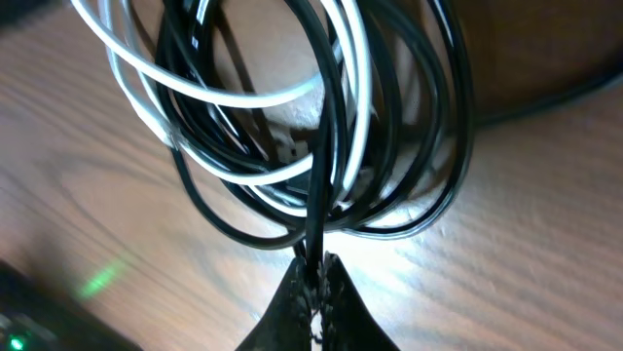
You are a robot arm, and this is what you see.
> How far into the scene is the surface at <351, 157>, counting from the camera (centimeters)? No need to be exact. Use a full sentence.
The distance between the lens and the surface at <351, 157> is 10 centimeters.
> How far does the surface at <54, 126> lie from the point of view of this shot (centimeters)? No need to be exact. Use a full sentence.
The range from the camera to the surface at <54, 126> is 18 centimeters.
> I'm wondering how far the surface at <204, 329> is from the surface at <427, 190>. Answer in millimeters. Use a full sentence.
Measured point to point, the surface at <427, 190> and the surface at <204, 329> are 180 millimeters apart.
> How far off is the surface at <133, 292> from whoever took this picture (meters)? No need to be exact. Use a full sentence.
Along the camera's viewing axis, the surface at <133, 292> is 0.23 meters out.
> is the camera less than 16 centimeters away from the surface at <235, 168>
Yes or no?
Yes
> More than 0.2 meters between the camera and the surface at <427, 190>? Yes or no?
No
